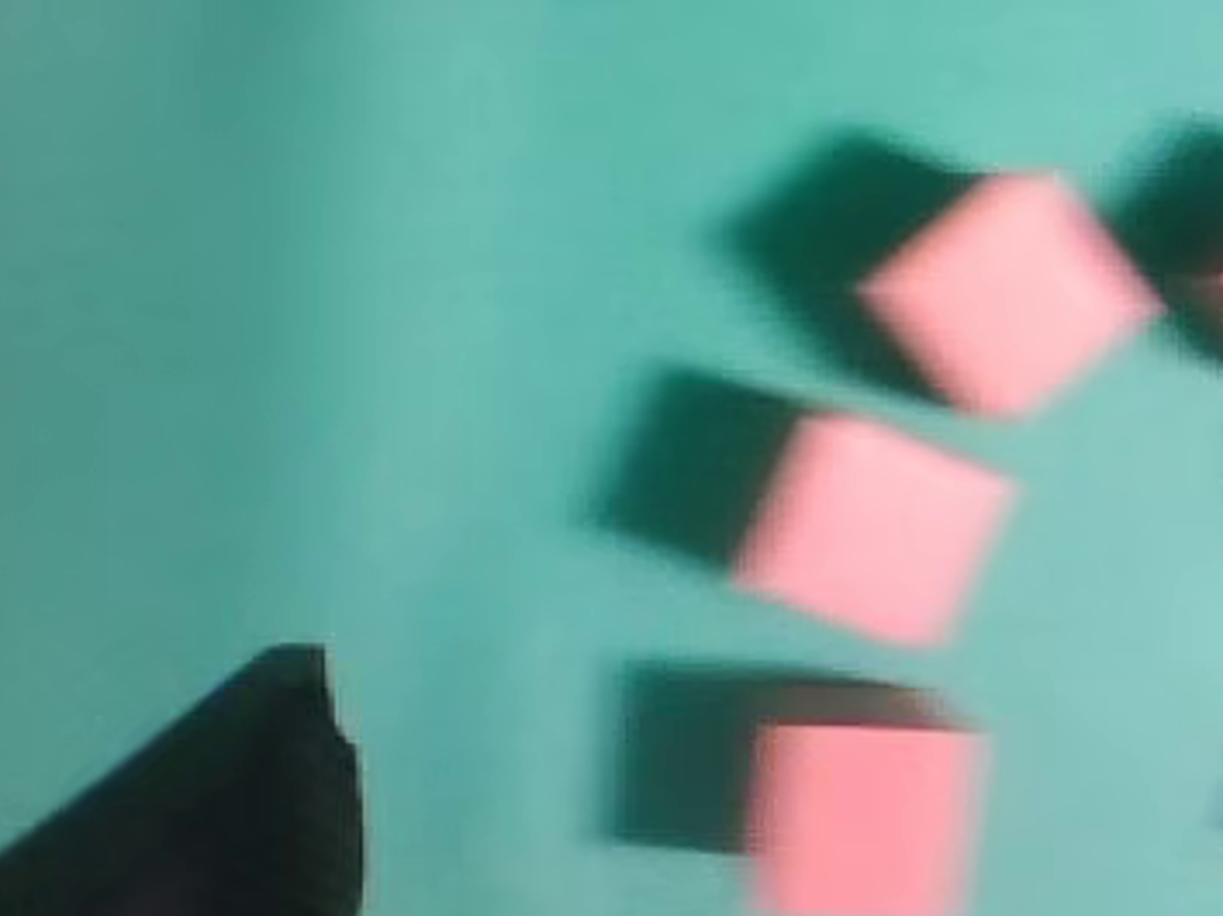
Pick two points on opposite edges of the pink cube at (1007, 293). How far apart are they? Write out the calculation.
Real size ≈ 3.3 cm
Edges: (943, 216), (1075, 375)
Apparent size = √((1075 - 943)² + (375 - 216)²) = 207 px
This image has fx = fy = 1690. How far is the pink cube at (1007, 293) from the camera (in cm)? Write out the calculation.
Distance = focal length · real size / apparent size = 1690 · 3.3 / 207 = 26.9 cm
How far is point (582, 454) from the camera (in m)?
0.28
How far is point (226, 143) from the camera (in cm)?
27.5
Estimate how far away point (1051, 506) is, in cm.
29.7
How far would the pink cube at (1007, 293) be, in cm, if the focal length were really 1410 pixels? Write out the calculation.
Distance = focal length · real size / apparent size = 1410 · 3.3 / 207 = 22.5 cm
